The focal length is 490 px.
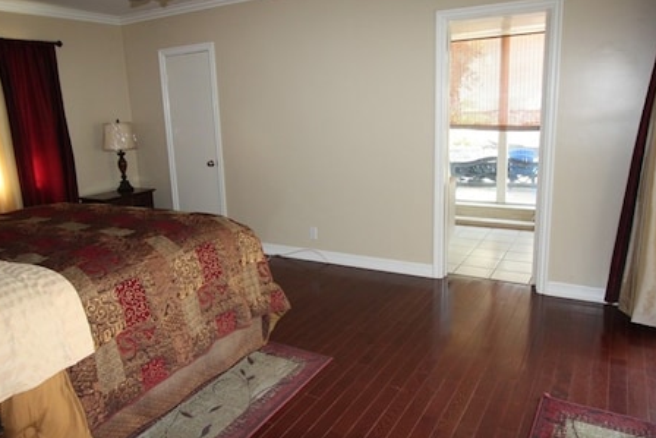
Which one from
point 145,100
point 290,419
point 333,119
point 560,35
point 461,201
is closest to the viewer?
point 290,419

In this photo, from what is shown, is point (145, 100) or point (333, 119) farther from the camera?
point (145, 100)

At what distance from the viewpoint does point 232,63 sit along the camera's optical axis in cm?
472

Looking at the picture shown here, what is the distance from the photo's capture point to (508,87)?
5969 millimetres

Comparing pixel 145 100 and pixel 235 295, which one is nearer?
pixel 235 295

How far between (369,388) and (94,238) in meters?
1.64

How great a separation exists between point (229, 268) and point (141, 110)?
3.45 metres

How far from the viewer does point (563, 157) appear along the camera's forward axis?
11.6 ft

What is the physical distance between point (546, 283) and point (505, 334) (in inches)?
32.8

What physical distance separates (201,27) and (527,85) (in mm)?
3752

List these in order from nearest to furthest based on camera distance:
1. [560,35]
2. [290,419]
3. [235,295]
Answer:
1. [290,419]
2. [235,295]
3. [560,35]

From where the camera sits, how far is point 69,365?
1.91 m

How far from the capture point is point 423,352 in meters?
2.95

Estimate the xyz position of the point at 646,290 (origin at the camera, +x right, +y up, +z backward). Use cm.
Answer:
(192, -43, -307)

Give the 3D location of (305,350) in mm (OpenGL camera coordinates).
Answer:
(-140, -791, -2978)

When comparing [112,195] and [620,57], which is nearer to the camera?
[620,57]

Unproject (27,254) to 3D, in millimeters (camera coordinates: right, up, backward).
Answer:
(-1452, -169, -2328)

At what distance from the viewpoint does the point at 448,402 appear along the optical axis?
2.45 metres

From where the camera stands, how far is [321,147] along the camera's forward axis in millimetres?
4476

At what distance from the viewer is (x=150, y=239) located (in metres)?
2.52

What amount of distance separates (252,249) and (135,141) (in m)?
3.09

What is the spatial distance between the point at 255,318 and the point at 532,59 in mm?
4641

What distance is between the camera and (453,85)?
20.7 ft
